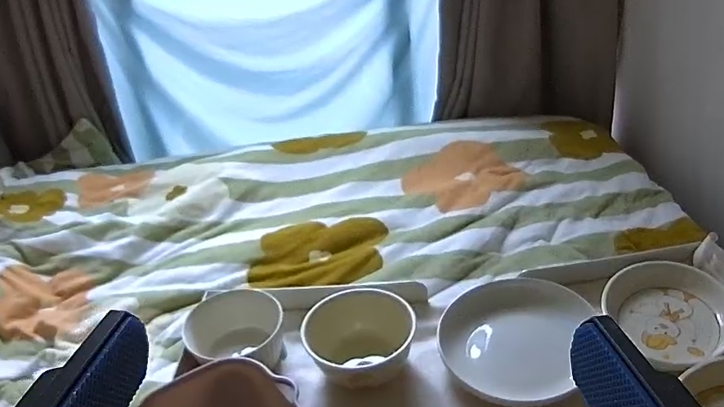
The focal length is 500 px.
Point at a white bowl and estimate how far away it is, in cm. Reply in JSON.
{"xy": [234, 325], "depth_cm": 57.2}
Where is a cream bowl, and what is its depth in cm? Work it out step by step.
Location: (359, 333)
Edges: (301, 340), (414, 335)
Span in pixels = sqrt((414 - 301)^2 + (340 - 335)^2) = 113 px
Actual span: about 12.3 cm
Distance from the camera = focal length * actual span / span in pixels = 500 * 12.3 / 113 = 54.4 cm
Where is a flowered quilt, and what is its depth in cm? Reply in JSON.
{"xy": [281, 213], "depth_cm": 116.7}
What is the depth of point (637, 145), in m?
1.397
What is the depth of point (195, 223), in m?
1.135
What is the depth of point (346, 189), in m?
1.229
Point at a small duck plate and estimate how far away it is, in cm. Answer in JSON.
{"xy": [671, 309], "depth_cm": 53.6}
